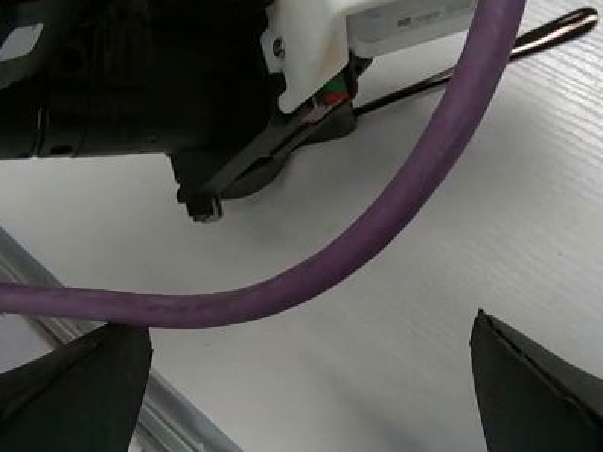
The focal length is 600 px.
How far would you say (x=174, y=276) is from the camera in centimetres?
35.5

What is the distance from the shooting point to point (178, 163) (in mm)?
229

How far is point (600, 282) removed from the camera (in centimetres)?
24.6

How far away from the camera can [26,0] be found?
0.341ft

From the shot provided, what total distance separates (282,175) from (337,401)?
12.2 centimetres

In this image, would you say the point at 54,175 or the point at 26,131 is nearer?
the point at 26,131

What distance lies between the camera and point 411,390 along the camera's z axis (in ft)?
0.933

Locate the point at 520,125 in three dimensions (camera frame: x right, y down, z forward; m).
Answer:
(0.098, -0.045, 0.265)

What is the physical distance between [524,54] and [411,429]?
0.183m

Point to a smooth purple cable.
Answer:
[449, 160]

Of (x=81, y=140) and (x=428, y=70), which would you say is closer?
(x=81, y=140)

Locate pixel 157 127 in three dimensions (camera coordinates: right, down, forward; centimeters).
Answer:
(-4.3, -3.0, 18.6)

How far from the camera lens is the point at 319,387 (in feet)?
1.012

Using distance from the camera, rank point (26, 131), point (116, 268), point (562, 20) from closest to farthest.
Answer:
1. point (26, 131)
2. point (562, 20)
3. point (116, 268)

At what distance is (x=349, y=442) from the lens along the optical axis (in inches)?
11.79

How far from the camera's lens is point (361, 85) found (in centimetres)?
30.1

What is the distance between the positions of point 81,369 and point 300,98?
0.095 meters

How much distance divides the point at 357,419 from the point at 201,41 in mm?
201
